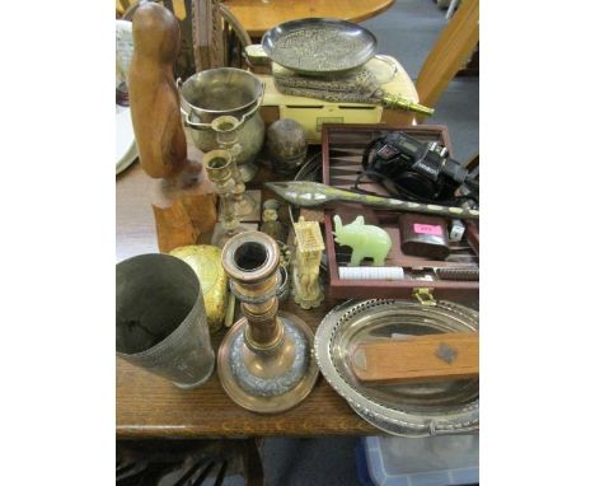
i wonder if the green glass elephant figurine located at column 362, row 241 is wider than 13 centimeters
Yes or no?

no

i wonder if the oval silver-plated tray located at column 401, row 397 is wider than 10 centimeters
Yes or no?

yes

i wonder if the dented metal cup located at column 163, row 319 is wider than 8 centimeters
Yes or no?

yes

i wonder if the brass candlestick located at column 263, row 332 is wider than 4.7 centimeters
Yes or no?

yes

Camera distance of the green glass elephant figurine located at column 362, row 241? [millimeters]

approx. 708 millimeters

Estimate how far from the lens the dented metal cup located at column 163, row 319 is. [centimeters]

approx. 66.2 centimeters

